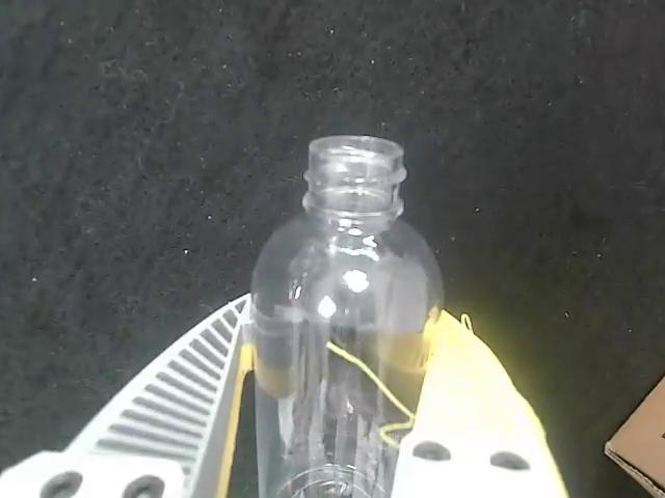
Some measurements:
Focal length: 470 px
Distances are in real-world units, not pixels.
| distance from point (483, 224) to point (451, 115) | 37 mm |
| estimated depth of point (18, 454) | 151 mm |
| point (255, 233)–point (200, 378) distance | 64 mm |
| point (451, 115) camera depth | 154 mm |
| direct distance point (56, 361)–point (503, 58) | 172 mm |
